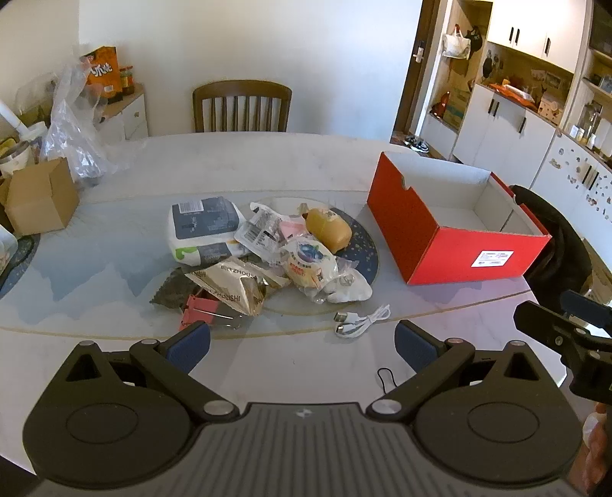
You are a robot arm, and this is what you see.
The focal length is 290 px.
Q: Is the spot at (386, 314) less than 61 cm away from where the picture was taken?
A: Yes
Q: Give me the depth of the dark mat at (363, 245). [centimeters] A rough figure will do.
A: 44
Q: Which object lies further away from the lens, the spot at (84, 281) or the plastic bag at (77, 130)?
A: plastic bag at (77, 130)
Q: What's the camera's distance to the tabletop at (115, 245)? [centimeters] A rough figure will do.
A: 37
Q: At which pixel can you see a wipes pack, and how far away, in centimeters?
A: (203, 226), 35 cm
